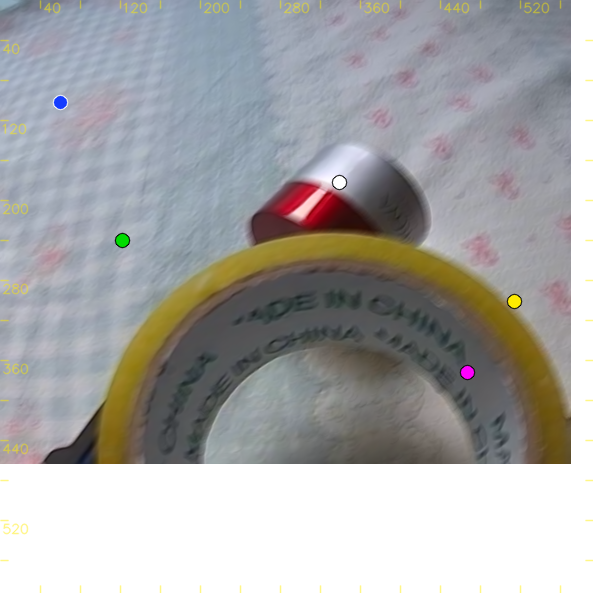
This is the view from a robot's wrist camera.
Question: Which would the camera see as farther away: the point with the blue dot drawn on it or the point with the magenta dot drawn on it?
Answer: the point with the blue dot drawn on it

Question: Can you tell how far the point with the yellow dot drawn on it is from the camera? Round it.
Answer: roughly 16 cm

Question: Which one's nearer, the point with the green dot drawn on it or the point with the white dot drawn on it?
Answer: the point with the white dot drawn on it

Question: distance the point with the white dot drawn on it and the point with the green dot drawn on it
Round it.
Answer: roughly 11 cm

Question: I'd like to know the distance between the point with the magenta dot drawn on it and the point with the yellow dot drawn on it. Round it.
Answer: roughly 8 cm

